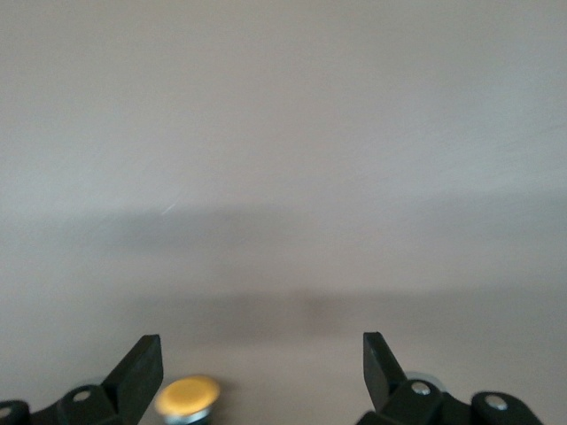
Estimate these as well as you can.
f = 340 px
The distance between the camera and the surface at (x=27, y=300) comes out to 0.273 meters.
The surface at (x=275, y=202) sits 0.260 meters from the camera.
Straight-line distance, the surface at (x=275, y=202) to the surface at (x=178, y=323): 0.123 meters.
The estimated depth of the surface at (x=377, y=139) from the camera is 0.251 meters.
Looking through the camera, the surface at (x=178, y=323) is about 0.269 meters away.
